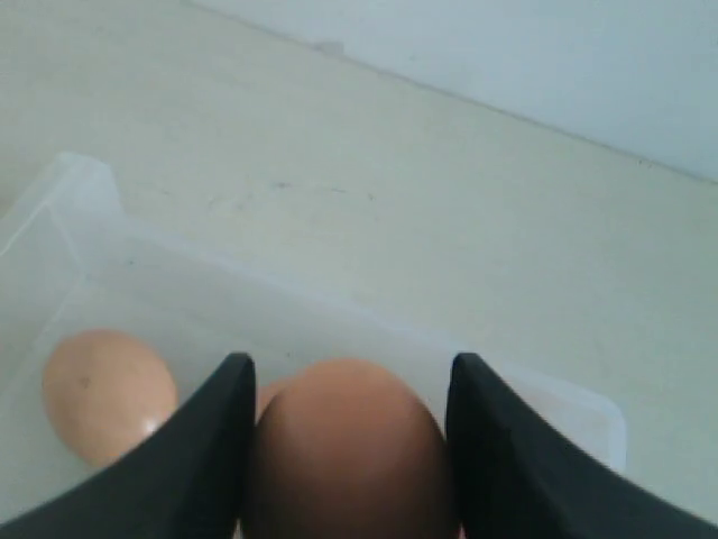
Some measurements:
Input: As seen in the photo, which lies farther from the camera: the surface at (708, 422) or the surface at (580, 215)? Return JSON.
Output: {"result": "surface at (580, 215)"}
Input: I'd like the distance from the camera to the brown eggs at (350, 450). [centimeters] Return JSON.
Output: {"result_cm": 8.4}
Input: Depth reading at the surface at (347, 98)? [centimeters] Return JSON.
Output: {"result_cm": 37.6}
Input: Range to the surface at (350, 93)? [centimeters] Return JSON.
Output: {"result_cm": 37.8}
